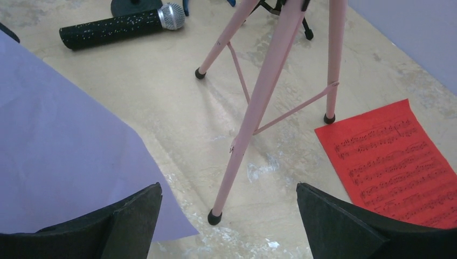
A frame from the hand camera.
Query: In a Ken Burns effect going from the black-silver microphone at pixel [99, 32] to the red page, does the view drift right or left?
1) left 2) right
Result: 2
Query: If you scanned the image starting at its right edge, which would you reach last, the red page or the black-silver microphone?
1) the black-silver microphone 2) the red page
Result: 1
